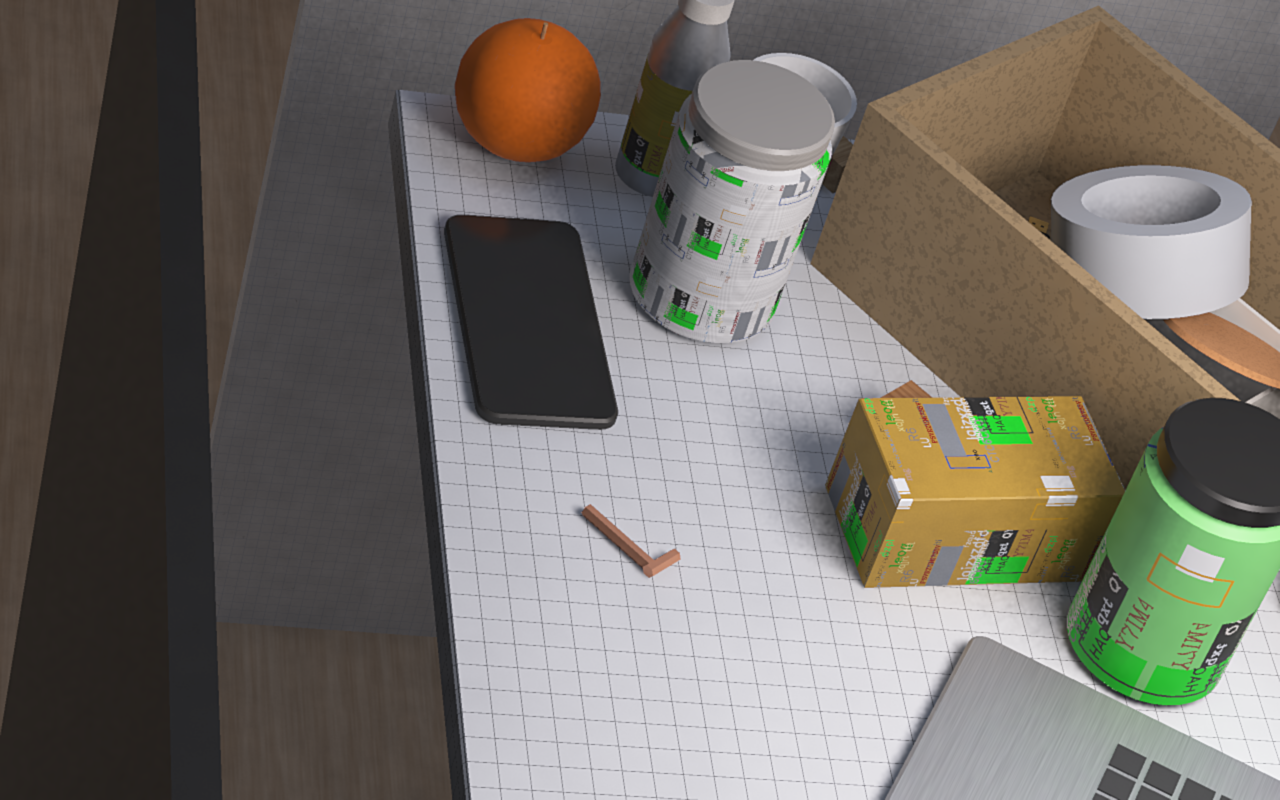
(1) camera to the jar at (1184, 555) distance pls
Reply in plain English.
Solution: The distance between the lens and the jar at (1184, 555) is 164 cm.
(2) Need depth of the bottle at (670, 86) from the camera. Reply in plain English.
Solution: The camera is separated from the bottle at (670, 86) by 186 cm.
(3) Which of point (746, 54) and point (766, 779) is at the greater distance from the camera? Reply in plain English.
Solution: Measured from the camera, the farther of point (746, 54) and point (766, 779) is point (746, 54).
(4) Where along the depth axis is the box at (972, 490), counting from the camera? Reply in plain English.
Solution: The depth at the box at (972, 490) is 170 cm.
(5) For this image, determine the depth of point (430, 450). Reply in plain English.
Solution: The depth at point (430, 450) is 173 cm.
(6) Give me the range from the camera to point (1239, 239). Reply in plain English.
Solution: From the look of it, point (1239, 239) is 181 cm from the camera.
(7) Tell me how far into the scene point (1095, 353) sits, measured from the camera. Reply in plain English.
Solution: Looking through the camera, point (1095, 353) is about 177 cm away.
